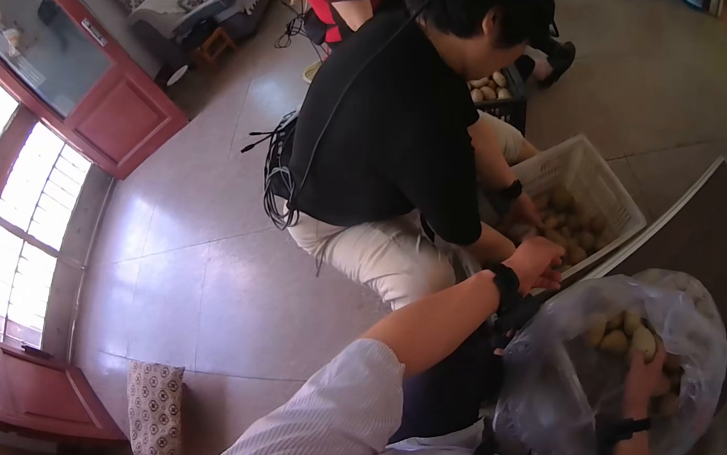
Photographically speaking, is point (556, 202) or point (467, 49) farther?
point (556, 202)

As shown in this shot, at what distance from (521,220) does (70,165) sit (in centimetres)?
298.5

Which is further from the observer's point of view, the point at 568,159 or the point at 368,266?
the point at 568,159

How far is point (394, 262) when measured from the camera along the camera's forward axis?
1.804 feet

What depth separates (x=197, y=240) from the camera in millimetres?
1417

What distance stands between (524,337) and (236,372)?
1.017 metres

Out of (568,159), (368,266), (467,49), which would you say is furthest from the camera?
(568,159)

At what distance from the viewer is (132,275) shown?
150.1 cm

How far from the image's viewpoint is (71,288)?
1541 mm

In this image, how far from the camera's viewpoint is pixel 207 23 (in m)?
2.020

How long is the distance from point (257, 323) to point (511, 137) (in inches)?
42.23

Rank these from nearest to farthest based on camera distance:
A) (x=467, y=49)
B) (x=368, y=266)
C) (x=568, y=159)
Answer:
(x=467, y=49) < (x=368, y=266) < (x=568, y=159)

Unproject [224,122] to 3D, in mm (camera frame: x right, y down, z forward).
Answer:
(-876, -662, 1827)

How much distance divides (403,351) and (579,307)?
16.16 inches

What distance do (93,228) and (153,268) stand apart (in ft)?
3.466

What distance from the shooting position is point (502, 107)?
0.884 m

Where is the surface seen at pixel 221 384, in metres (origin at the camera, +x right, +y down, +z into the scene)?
(-0.551, 0.618, 1.067)

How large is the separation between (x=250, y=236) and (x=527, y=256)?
1163 millimetres

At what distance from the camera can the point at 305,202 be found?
0.633 m

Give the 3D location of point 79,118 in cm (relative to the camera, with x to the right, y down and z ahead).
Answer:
(-197.6, -76.0, 149.2)

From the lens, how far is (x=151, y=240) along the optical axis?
1.564 metres

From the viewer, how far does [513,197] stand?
0.741 meters
